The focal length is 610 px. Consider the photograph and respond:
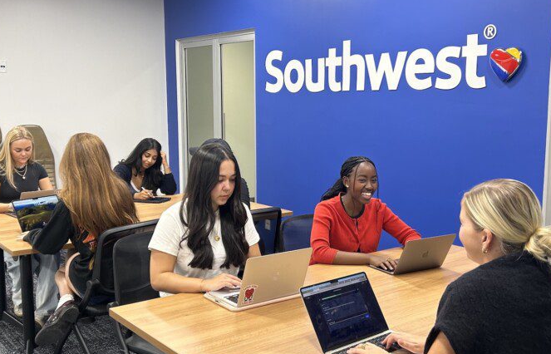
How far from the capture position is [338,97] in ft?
16.5

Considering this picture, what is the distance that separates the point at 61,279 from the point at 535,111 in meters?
3.00

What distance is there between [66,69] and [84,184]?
3703mm

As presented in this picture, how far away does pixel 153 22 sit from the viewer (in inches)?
279

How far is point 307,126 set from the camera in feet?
17.6

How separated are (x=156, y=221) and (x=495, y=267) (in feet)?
6.44

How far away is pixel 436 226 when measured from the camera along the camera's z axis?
4398mm

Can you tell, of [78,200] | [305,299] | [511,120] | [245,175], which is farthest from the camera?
[245,175]

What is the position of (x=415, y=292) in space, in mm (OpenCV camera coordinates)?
(570, 473, 2471)

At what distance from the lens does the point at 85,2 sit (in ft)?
21.7

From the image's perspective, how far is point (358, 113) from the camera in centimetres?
486

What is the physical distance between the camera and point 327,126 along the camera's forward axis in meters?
5.17

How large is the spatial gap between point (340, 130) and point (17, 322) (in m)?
2.80

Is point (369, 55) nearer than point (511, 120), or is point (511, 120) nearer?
point (511, 120)

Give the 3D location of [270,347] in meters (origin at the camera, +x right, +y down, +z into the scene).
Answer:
(-0.02, 0.53, 1.89)

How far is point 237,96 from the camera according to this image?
251 inches

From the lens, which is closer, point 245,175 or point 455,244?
point 455,244

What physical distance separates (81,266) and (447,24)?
2.84 m

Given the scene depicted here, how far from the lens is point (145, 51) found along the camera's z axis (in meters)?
7.05

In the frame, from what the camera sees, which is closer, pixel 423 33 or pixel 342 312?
pixel 342 312

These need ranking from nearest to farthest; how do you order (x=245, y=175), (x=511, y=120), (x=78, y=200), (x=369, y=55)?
(x=78, y=200) < (x=511, y=120) < (x=369, y=55) < (x=245, y=175)

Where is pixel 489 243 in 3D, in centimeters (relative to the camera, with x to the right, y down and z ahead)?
(56, 17, 158)

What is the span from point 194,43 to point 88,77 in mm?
1214
